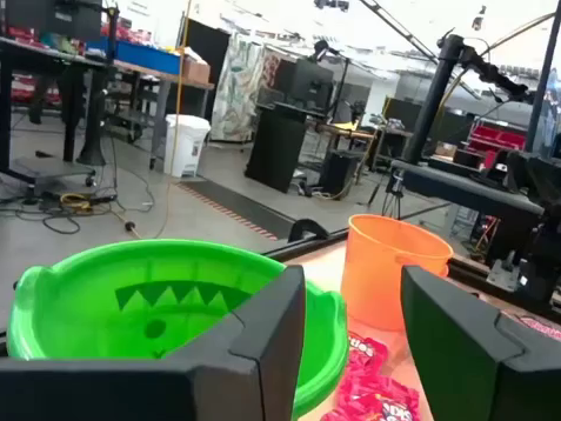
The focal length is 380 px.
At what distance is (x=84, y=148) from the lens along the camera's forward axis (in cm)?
353.2

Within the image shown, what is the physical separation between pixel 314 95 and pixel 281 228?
2.395m

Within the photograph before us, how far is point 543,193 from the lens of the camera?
47.8 cm

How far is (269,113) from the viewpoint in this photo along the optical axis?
4650mm

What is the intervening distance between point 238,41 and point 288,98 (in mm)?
1338

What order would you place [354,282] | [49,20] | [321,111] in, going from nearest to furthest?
[354,282]
[49,20]
[321,111]

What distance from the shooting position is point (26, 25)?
262.2 cm

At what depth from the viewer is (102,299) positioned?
9.81 inches

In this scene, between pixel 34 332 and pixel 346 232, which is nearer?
pixel 34 332

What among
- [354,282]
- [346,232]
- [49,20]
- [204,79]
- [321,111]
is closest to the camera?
[354,282]

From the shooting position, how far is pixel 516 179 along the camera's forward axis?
50.6 centimetres

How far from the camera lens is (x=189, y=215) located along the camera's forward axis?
3.189 meters

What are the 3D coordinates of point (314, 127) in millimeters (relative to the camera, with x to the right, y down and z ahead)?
(479, -1142, 5243)

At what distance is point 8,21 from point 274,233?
2238mm

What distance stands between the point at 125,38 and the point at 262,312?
14.865 feet

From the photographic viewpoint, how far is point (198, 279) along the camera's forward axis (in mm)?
287

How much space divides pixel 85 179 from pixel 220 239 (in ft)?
4.571

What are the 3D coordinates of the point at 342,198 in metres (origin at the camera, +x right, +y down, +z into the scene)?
(0.815, -0.160, 4.898)

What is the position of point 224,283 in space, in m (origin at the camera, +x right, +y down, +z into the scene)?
(-0.041, 0.055, 0.290)

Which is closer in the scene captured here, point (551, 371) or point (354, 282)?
point (551, 371)

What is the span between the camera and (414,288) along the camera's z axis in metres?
0.090

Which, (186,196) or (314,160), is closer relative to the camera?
(186,196)

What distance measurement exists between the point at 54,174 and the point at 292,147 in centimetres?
240.1
